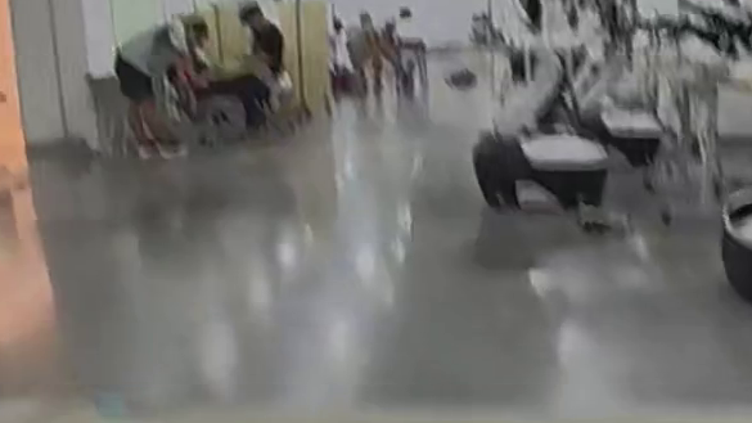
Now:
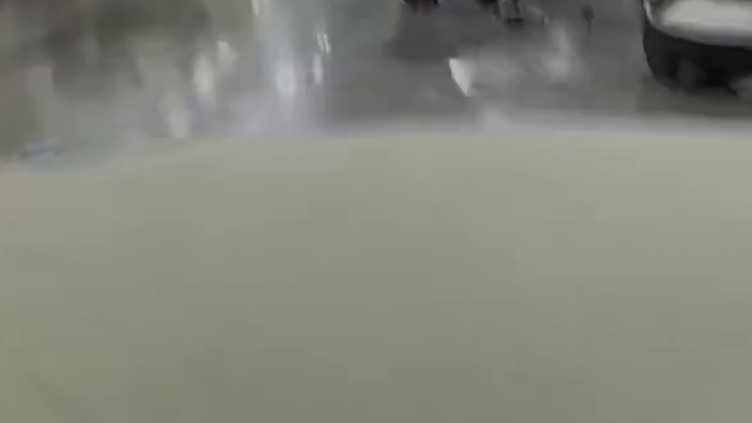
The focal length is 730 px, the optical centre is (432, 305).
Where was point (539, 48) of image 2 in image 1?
[618, 256]
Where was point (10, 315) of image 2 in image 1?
out of view
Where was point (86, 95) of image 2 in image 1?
[171, 271]
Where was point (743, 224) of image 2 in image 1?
out of view
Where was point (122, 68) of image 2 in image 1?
[208, 247]
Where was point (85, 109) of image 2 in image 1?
[170, 285]
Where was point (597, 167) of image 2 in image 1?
out of view
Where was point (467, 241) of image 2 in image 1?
out of view
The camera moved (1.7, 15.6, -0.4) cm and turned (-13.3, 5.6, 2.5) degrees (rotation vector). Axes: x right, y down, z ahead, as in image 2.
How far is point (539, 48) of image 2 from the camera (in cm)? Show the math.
Match in image 1: (618, 256)
Lens distortion: too large to triangulate
Estimated depth ≈ 306.6 cm
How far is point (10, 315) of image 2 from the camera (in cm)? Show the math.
Match in image 1: out of view, so can't triangulate
Estimated depth ≈ 63.6 cm
